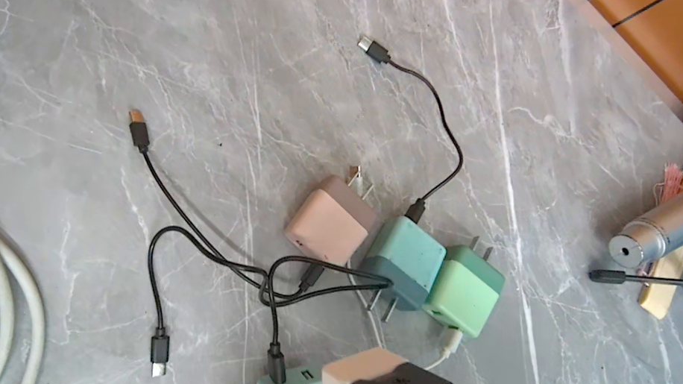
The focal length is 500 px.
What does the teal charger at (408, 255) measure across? 47 millimeters
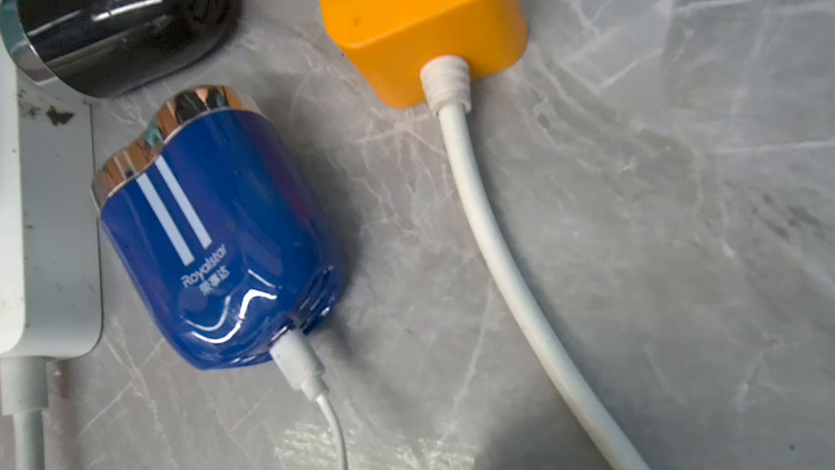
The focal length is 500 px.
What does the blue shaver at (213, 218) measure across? 53 millimeters
